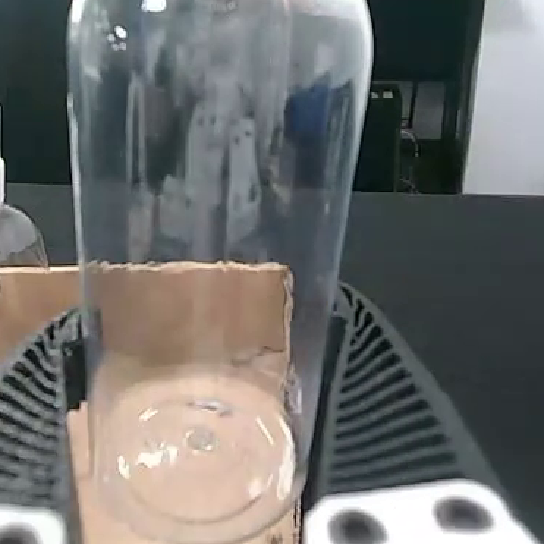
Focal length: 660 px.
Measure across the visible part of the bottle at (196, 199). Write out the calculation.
Actual span ≈ 4.2 cm
Edges: (75, 199), (349, 199)
Apparent span = 349 - 75 = 274 px
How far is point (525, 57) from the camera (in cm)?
153.0
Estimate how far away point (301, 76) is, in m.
0.09
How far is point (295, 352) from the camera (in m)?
0.10
